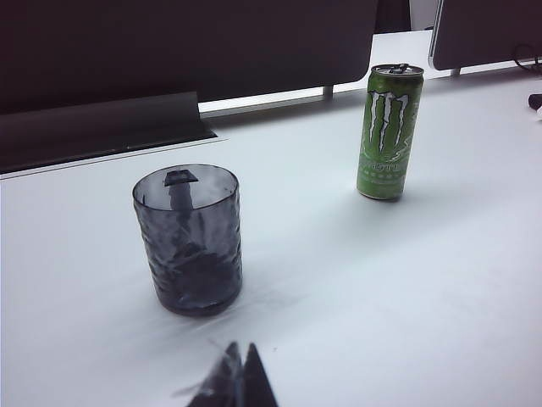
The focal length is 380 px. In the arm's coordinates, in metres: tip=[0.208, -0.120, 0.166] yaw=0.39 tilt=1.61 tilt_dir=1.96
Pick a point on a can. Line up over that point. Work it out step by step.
Can: at (394, 86)
Spot straight below the gripper: below the image
Offset right in the image ≈ 0.124 m
Offset up in the image ≈ 0.336 m
Image right, in the arm's axes = (cos(yaw), sin(yaw)) = (cos(0.39), sin(0.39)) = (0.925, 0.380)
Image up, in the arm's axes = (-sin(yaw), cos(yaw)) = (-0.380, 0.925)
Move = offset right * image right + offset up * image up = 0.124 * (0.925, 0.380) + 0.336 * (-0.380, 0.925) = (-0.013, 0.358) m
Target = tip + move = (0.208, -0.120) + (-0.013, 0.358) = (0.195, 0.238) m
Length of the move = sqrt((-0.013)^2 + 0.358^2) = 0.358 m
Lined up already (within 0.02 m)? 0.358 >= 0.02, so no
